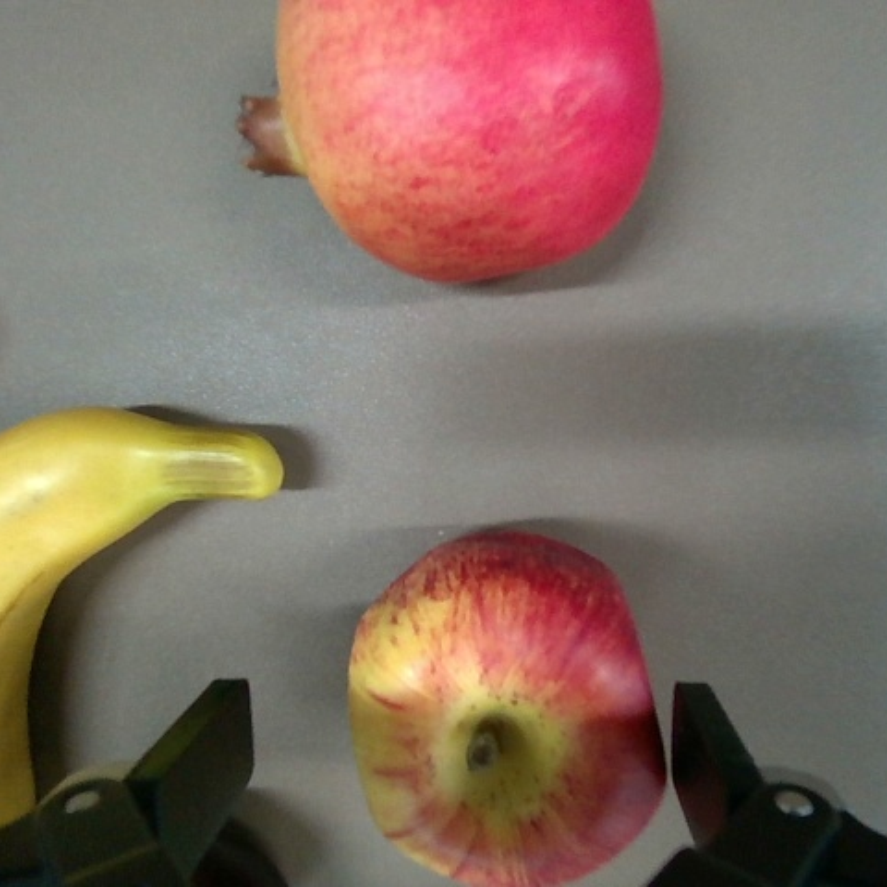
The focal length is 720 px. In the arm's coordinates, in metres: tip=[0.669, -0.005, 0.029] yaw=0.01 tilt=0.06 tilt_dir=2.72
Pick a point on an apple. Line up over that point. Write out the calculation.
Apple: pixel (505, 734)
Spot straight below the gripper: (461, 722)
Gap right in the picture ≈ 0.012 m
Gap up in the picture ≈ 0.009 m
Picture right, in the arm's axes = (cos(yaw), sin(yaw)) = (cos(0.01), sin(0.01)) = (1.000, 0.010)
Picture up, in the arm's axes = (-sin(yaw), cos(yaw)) = (-0.010, 1.000)
Move = gap right × picture right + gap up × picture up = 0.012 × (1.000, 0.010) + 0.009 × (-0.010, 1.000) = (0.012, 0.009) m
New position = tip + move = (0.669, -0.005) + (0.012, 0.009) = (0.681, 0.004) m
Length of the move = √(0.012² + 0.009²) = 0.015 m
Lined up to begin with (within 0.02 m)? 0.015 < 0.02, so yes
